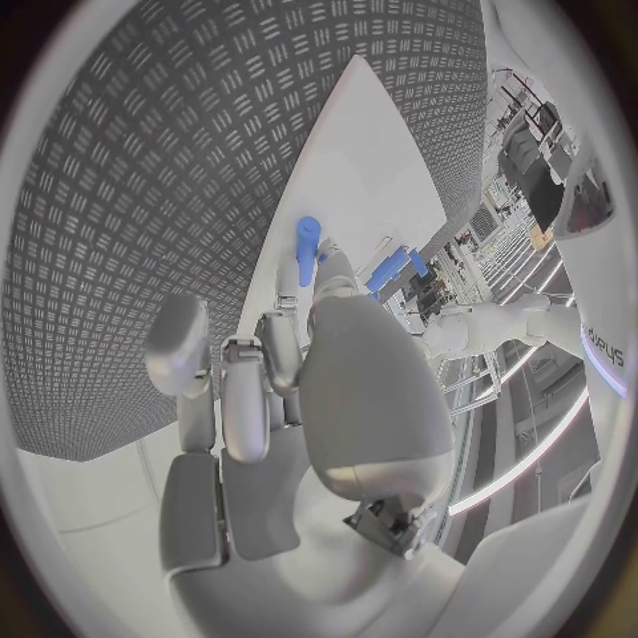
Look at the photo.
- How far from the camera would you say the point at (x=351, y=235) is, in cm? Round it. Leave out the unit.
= 14
